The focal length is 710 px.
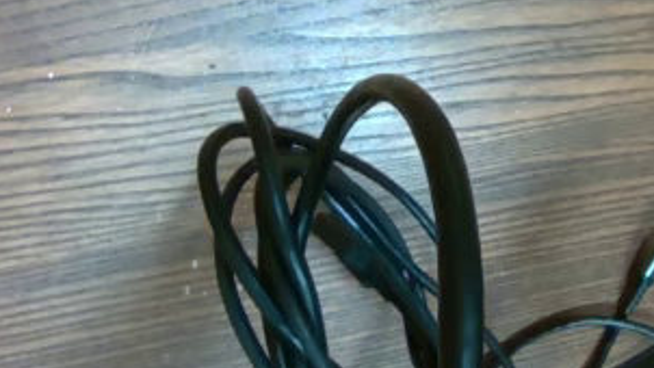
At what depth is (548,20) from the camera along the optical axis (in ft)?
0.999

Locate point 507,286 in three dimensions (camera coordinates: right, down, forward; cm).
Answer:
(8.1, 4.6, 30.4)

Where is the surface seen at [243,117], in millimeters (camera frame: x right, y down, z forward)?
(-31, -26, 294)

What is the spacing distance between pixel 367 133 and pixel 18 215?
0.134 meters

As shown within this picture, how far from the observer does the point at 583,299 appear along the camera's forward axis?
0.307m

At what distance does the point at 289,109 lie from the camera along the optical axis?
0.969 ft

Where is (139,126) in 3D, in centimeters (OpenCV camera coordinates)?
(-7.0, -2.2, 29.1)

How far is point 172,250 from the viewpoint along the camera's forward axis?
292 mm

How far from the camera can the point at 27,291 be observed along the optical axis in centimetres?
28.8

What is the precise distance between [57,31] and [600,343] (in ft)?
0.855

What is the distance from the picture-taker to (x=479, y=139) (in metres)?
0.302

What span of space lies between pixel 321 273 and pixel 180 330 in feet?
0.194

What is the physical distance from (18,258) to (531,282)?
0.206m

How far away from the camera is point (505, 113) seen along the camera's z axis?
303mm

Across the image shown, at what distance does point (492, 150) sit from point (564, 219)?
0.152 feet

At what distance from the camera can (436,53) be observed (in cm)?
30.0

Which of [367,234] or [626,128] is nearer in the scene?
[367,234]

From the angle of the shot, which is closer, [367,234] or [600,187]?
[367,234]

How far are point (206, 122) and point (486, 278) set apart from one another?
0.437ft

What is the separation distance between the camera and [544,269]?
30.6 cm
